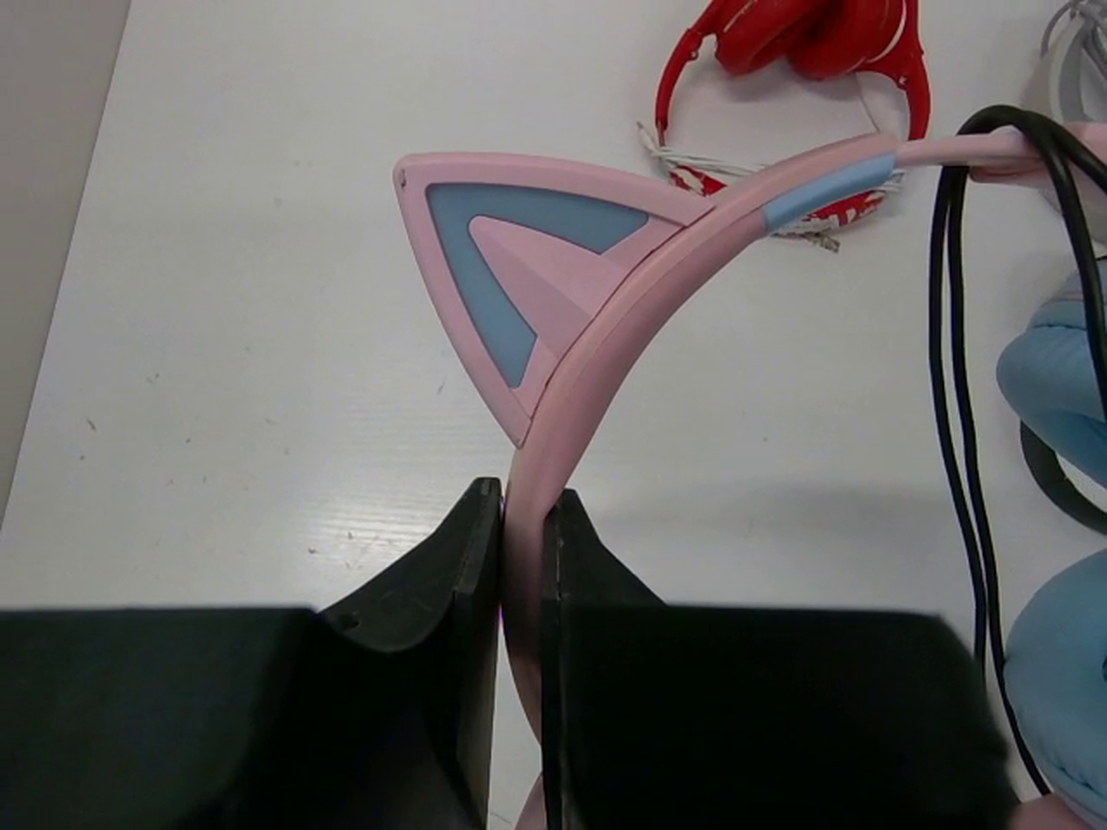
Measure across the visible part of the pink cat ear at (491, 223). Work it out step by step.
Actual size ~ 3.9 cm
Endpoints: (410, 157), (597, 308)
Size in the image = sqrt((597 - 410)**2 + (308 - 157)**2) = 240 px
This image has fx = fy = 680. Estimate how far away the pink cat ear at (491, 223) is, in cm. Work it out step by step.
Depth = focal length * actual size / size in the image = 680 * 3.9 / 240 = 11.1 cm
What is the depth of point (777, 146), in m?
0.48
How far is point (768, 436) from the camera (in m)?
0.43
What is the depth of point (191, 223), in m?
0.49
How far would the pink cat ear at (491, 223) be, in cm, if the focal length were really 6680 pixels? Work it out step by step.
Depth = focal length * actual size / size in the image = 6680 * 3.9 / 240 = 108.5 cm
